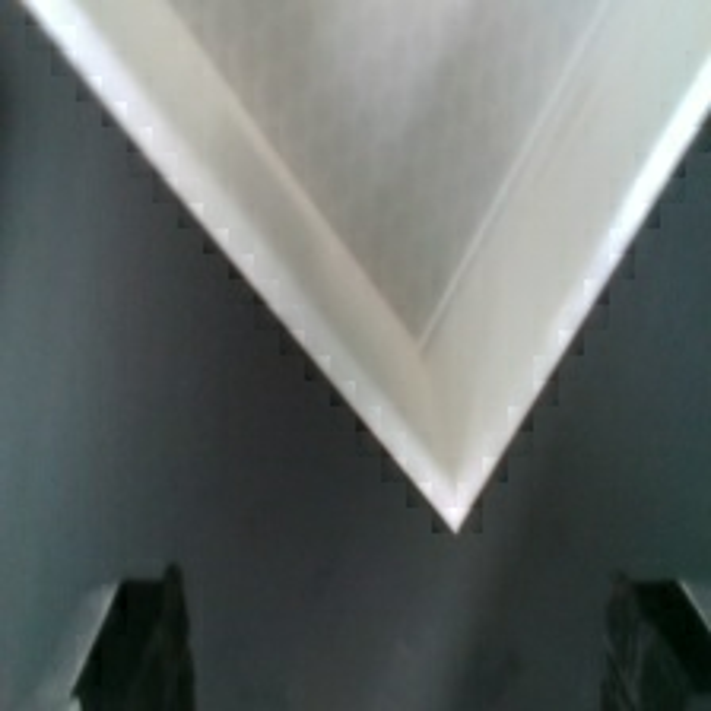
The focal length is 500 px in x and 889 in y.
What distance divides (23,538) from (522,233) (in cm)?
14.8

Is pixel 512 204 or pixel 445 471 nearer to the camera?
pixel 445 471

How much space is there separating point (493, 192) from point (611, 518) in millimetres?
78

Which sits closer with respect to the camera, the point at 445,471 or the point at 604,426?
the point at 445,471

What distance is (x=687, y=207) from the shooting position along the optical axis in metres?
0.141

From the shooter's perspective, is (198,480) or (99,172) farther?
(198,480)

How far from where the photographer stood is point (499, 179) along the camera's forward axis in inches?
5.25

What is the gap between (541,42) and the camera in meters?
0.126

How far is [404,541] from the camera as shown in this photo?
0.526 feet

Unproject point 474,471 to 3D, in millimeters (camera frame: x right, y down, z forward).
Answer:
(24, 14, 104)

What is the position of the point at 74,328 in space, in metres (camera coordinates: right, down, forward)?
(-0.076, -0.003, 0.134)

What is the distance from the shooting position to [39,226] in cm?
12.7

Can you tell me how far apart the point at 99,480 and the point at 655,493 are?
0.172 m

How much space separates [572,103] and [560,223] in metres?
0.026

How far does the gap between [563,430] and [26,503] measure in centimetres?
16.0

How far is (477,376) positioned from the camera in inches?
4.53

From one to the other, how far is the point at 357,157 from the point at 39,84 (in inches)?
3.00

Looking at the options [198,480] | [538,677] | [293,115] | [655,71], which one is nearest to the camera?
[655,71]

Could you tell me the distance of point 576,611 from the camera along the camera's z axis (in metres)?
0.173

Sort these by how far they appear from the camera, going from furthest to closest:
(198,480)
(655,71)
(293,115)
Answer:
(198,480) > (293,115) > (655,71)

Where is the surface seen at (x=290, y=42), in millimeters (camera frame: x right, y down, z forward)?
(-17, -42, 121)

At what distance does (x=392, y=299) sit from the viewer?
13.8 cm

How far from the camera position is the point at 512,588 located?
0.168 meters
